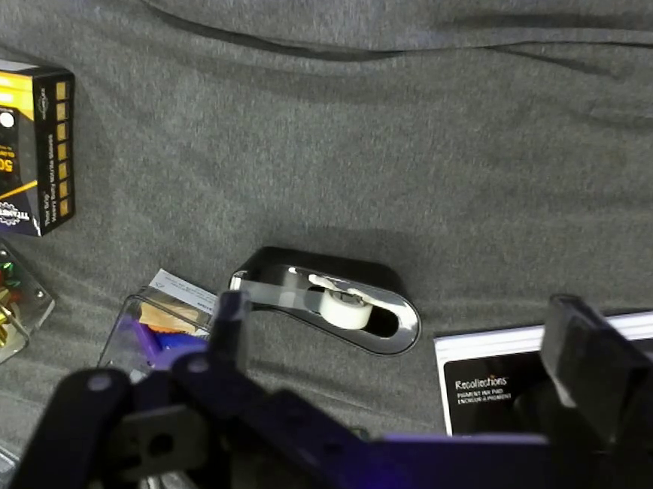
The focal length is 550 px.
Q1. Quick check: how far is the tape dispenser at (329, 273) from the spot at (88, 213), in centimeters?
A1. About 23.5 centimeters

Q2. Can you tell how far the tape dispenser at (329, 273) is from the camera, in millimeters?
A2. About 464 millimeters

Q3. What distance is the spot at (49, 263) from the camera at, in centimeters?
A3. About 52.8 centimeters

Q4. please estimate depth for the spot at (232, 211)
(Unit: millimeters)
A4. About 498 millimeters

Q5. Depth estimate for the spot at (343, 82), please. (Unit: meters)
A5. About 0.450 meters

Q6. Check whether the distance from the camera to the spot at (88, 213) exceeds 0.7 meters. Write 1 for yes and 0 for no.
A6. 0

